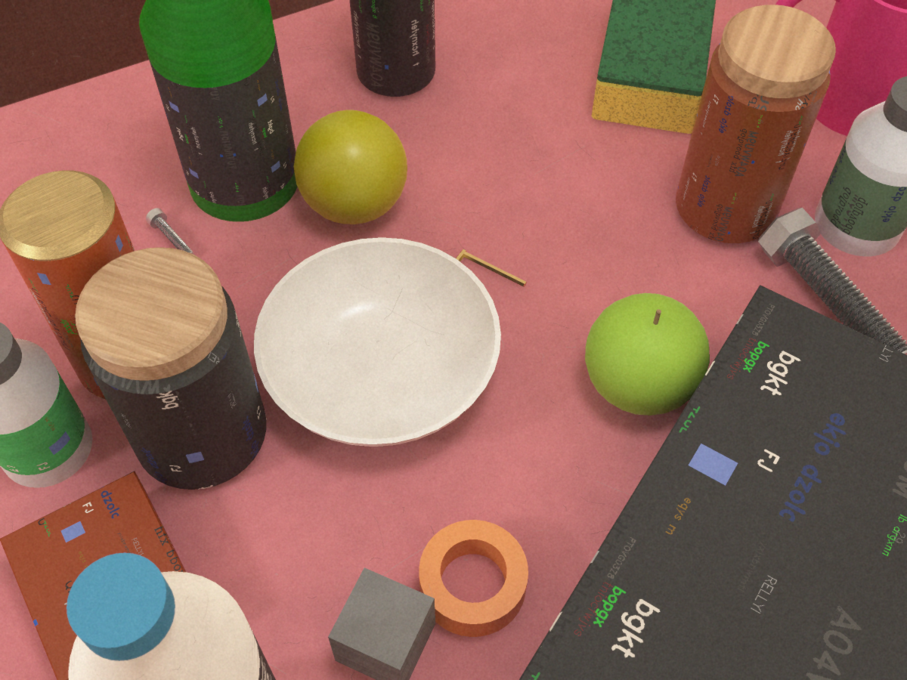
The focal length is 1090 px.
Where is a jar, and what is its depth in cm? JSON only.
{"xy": [172, 366], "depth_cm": 47.0}
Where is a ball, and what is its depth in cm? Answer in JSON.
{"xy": [350, 167], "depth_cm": 61.1}
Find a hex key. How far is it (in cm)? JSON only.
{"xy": [490, 267], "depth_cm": 64.2}
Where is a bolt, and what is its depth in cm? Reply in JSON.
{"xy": [824, 276], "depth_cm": 61.4}
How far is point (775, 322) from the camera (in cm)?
56.1
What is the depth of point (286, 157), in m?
0.648
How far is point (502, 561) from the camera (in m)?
0.533
